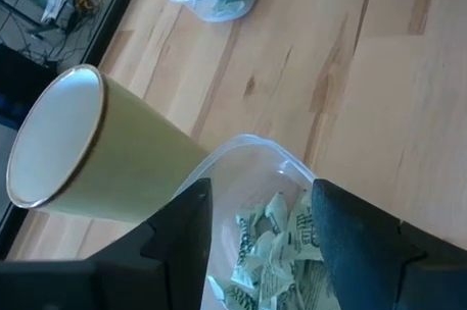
The TCP must translate sideways to align with the pale yellowish paper cup at pixel 87,157, by 8.7 cm left.
Only counting the approach direction, the pale yellowish paper cup at pixel 87,157 is forward of the fingertip plane by 6.3 cm.
